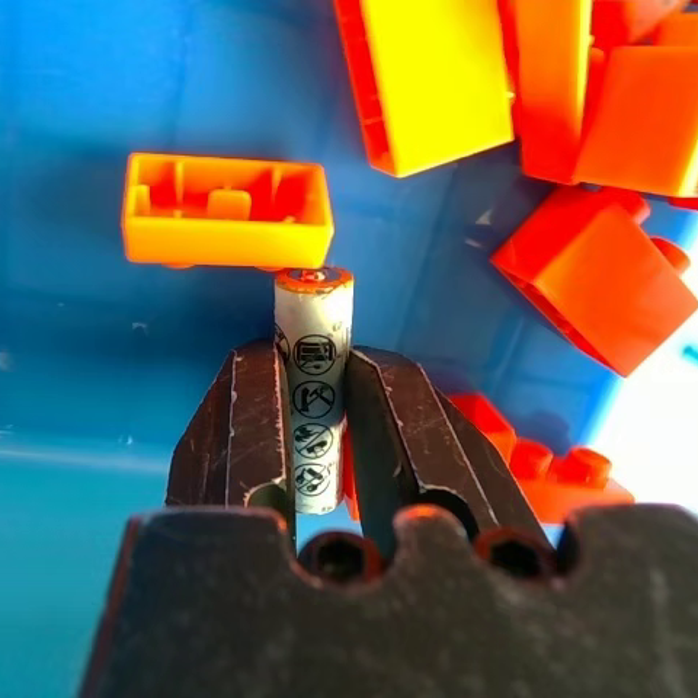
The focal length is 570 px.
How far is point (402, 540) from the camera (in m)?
0.061
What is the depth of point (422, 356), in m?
0.116
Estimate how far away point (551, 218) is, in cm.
10.3
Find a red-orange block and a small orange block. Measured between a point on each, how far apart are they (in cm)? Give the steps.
Red-orange block: pixel (583, 261), depth ~ 9.7 cm
Small orange block: pixel (221, 211), depth ~ 8.8 cm
Difference in the image plane ~ 6.2 cm
Depth difference = 9.7 - 8.8 = 0.9 cm
Straight-line distance = sqrt(difference in the image plane**2 + depth difference**2) = sqrt(6.2**2 + 0.9**2) = 6.3 cm
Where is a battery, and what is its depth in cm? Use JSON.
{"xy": [311, 297], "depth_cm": 10.0}
